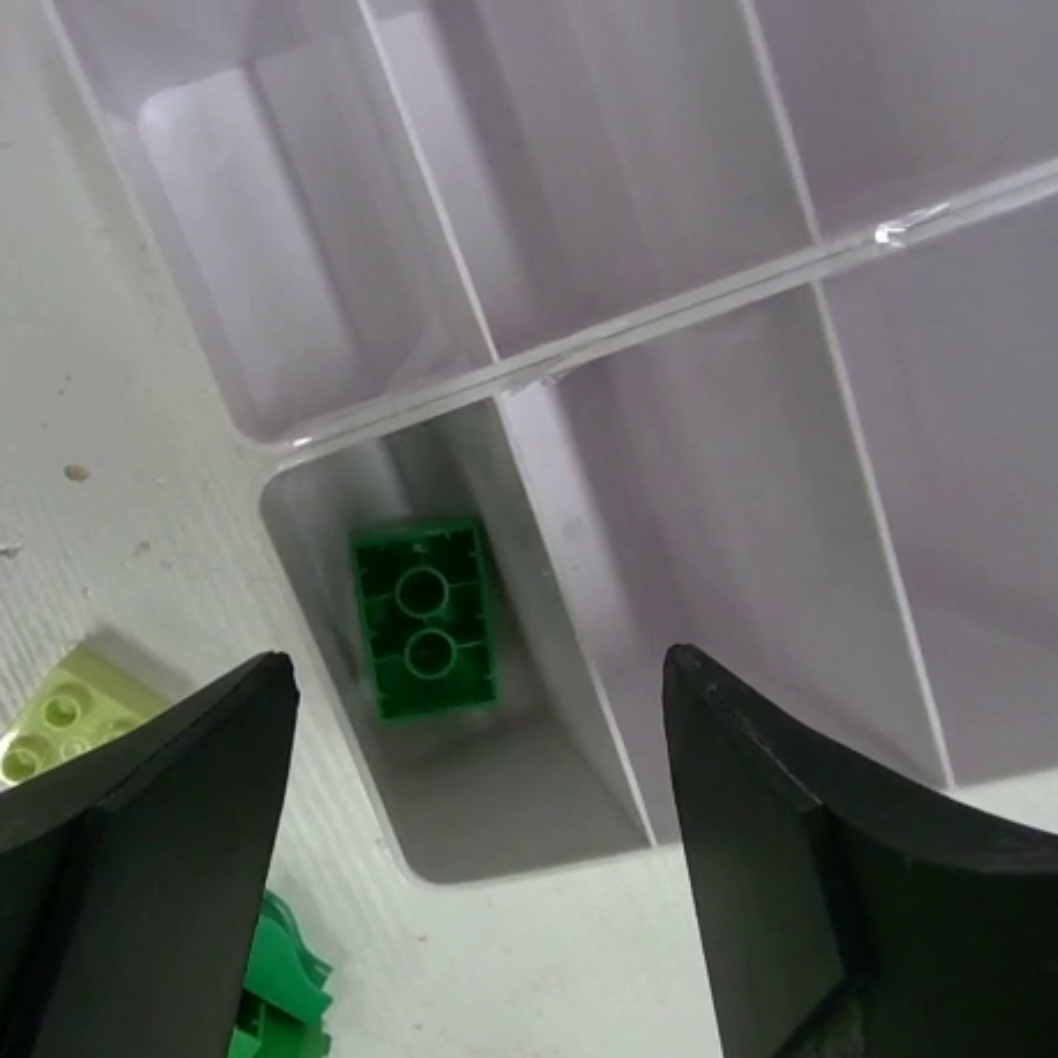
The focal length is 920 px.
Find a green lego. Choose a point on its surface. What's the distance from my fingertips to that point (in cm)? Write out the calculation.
Where the fingertips would meet: at (478, 672), depth ~ 14.9 cm
Green lego: at (421, 576), depth ~ 22.9 cm
Forward = object depth - fingertip depth = 22.9 - 14.9 = 8.0 cm
Right of the fingertips ~ -1.7 cm
Down from the fingertips ~ -1.4 cm
Distance = sqrt(forward**2 + right**2 + down**2) = sqrt(8.0**2 + (-1.7)**2 + (-1.4)**2) = 8.3 cm
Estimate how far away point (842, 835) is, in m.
0.074
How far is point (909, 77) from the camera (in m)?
0.168
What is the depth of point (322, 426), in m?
0.167
